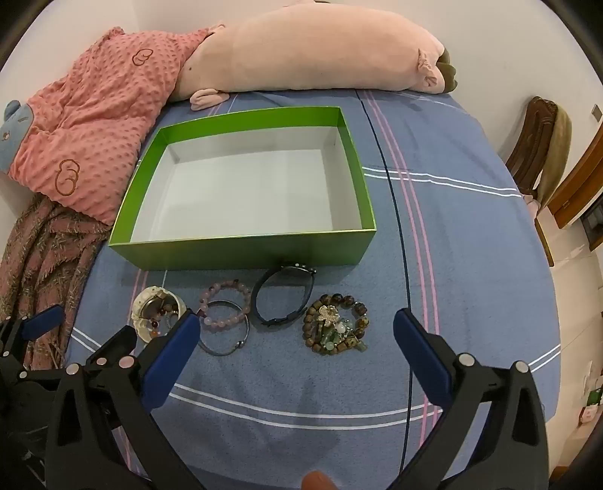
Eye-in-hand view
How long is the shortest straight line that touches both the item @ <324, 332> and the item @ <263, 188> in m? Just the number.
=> 0.032
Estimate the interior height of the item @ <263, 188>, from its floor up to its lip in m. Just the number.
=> 0.069
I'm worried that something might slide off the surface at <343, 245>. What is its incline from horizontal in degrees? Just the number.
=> 88
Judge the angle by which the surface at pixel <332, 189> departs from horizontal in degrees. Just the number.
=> 5
